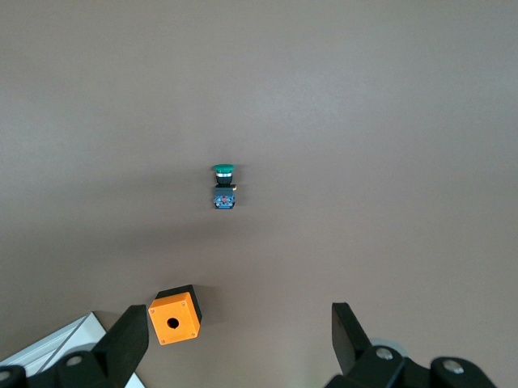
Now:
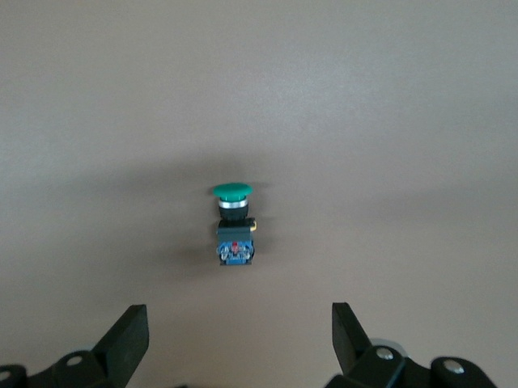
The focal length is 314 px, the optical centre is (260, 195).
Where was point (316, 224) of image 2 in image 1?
[271, 189]
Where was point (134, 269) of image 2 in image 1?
[165, 212]
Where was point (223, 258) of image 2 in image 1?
[217, 204]
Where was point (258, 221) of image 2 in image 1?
[238, 186]
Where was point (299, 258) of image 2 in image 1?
[261, 209]
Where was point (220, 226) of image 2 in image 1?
[216, 187]
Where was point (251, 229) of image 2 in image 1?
[233, 189]
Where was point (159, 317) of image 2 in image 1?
[178, 241]
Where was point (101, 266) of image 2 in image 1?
[146, 209]
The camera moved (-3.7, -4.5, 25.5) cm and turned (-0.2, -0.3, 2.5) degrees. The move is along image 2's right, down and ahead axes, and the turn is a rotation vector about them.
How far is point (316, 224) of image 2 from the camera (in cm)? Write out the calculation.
In image 1: (271, 189)
Lens distortion: small
With the camera's turn undone = (271, 189) rotated by (0.2, 0.3, -2.5) degrees = (272, 187)
Shift in x = 272 - 316 = -44 px
Pixels from centre = 272 - 260 = 12 px
Depth = (focal length × move right - pixels from centre × move ahead) / shift = (314 × (-3.7) - 12 × 25.5) / (-44) = (-1161.8 - 306) / (-44) = -1467.8 / (-44) = 33.4 cm
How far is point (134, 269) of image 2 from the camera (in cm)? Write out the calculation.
In image 1: (165, 212)
Lens distortion: small
With the camera's turn undone = (165, 212) rotated by (0.2, 0.3, -2.5) degrees = (168, 215)
Shift in y = 215 - 269 = -54 px
Pixels from centre = 215 - 195 = 20 px
Depth = (focal length × move down - pixels from centre × move ahead) / shift = (314 × (-4.5) - 20 × 25.5) / (-54) = (-1413 - 510) / (-54) = -1923 / (-54) = 35.6 cm
